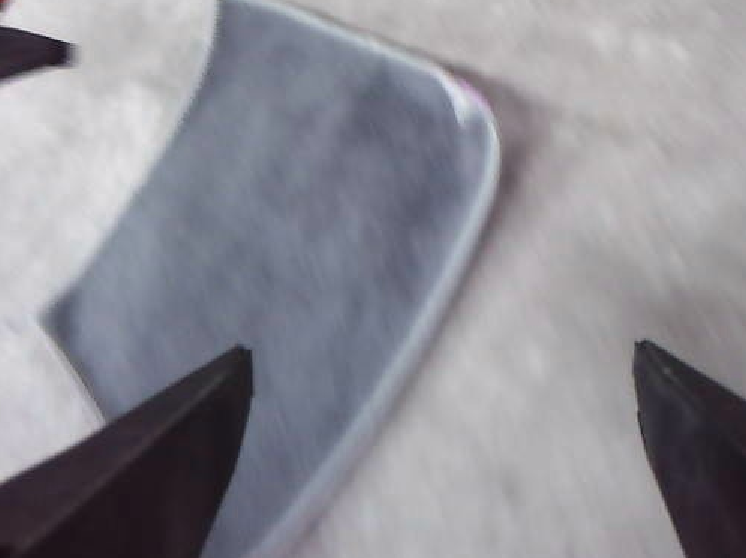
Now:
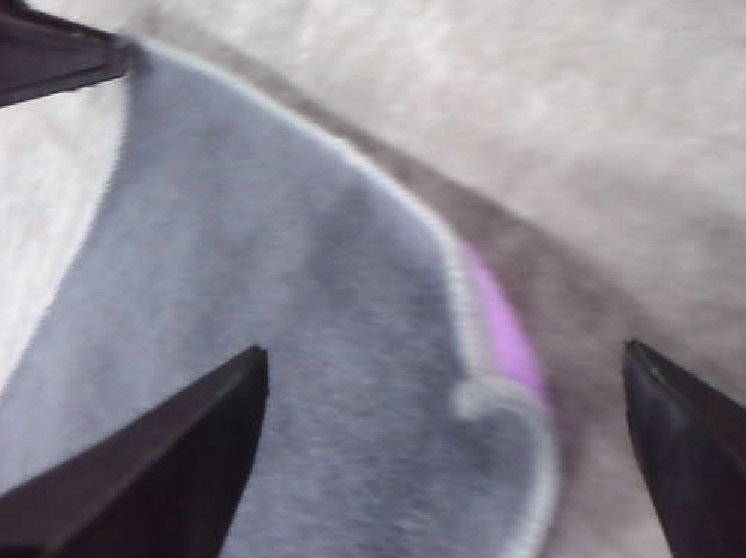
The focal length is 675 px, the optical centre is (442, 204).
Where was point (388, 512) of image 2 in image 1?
[401, 238]
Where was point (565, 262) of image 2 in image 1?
[510, 88]
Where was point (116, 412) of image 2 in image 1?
[202, 236]
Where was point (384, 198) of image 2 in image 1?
[401, 75]
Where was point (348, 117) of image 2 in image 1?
[377, 33]
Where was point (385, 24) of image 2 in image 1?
out of view
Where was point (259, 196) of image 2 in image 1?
[313, 89]
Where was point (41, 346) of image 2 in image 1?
[134, 213]
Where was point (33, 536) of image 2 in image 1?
on the gripper
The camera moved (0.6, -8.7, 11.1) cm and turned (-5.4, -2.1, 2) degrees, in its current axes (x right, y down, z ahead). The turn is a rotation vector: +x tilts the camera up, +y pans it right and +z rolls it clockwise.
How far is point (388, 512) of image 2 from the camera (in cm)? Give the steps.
Same point in image 1: (401, 238)
Lens distortion: small
Without the rotation = (401, 238) rotated by (5.4, 2.1, -2) degrees = (426, 175)
Shift in y = 175 - 512 = -337 px
Pixels from centre = 175 - 204 = -29 px
Depth = (focal length × move down - pixels from centre × move ahead) / shift = (675 × (-8.7) - (-29) × 11.1) / (-337) = (-5872.5 - (-321.9)) / (-337) = -5550.6 / (-337) = 16.5 cm
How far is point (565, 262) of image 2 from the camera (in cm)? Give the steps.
Same point in image 1: (510, 88)
Lens distortion: small
Without the rotation = (510, 88) rotated by (5.4, 2.1, -2) degrees = (531, 18)
Shift in y = 18 - 262 = -244 px
Pixels from centre = 18 - 204 = -186 px
Depth = (focal length × move down - pixels from centre × move ahead) / shift = (675 × (-8.7) - (-186) × 11.1) / (-244) = (-5872.5 - (-2064.6)) / (-244) = -3807.9 / (-244) = 15.6 cm
